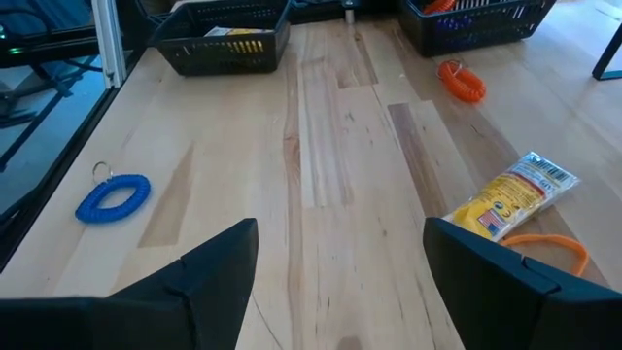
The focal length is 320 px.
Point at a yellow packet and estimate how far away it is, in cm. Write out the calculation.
Position in the image: (530, 185)
Edges: (496, 178), (526, 218)
Size in pixels = sqrt((526 - 496)^2 + (218 - 178)^2) = 50 px
Physical size: about 3.1 cm
Depth = focal length * physical size / size in pixels = 320 * 3.1 / 50 = 19.8 cm
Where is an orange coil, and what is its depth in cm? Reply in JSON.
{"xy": [465, 86], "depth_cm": 30.9}
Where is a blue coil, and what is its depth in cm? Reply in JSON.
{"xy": [91, 214], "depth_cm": 25.1}
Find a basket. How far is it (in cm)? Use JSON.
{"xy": [199, 54], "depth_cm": 36.4}
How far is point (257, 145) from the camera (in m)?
0.295
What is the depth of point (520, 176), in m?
0.212
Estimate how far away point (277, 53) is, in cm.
36.4
